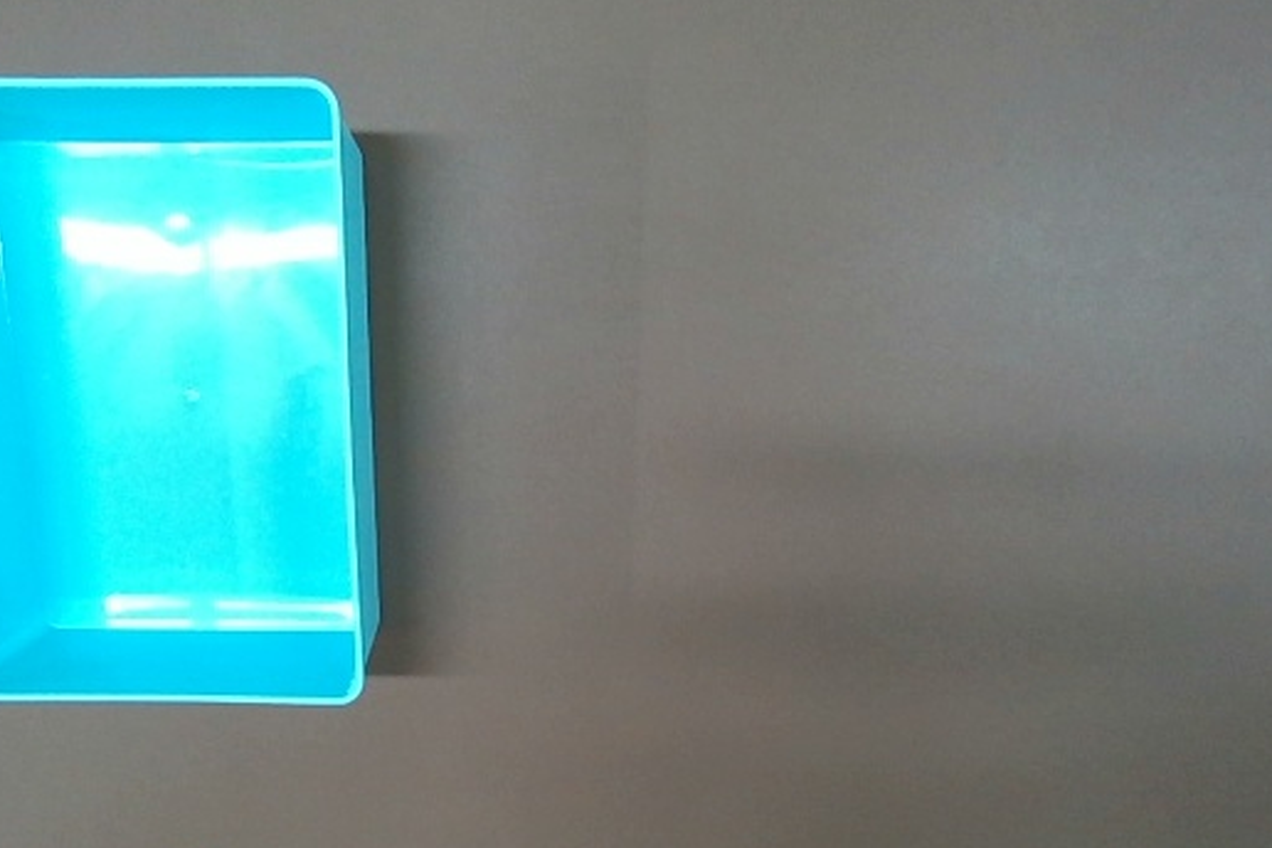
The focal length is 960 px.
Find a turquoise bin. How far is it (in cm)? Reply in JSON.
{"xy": [119, 279], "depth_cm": 57.1}
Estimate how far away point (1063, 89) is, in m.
0.55
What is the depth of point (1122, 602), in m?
0.62
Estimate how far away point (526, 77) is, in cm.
54.5
